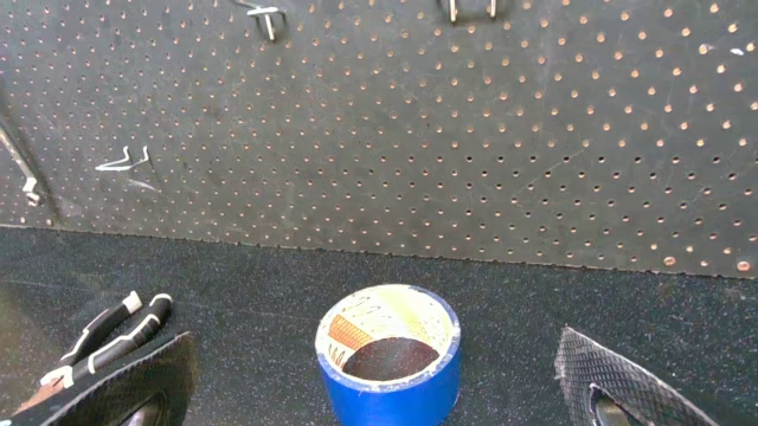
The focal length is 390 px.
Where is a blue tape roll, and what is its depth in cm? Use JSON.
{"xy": [415, 401], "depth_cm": 21.8}
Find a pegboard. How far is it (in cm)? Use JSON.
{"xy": [530, 136], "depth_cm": 32.5}
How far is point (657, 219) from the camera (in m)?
0.323
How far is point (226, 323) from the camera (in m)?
0.351
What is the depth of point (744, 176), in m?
0.291
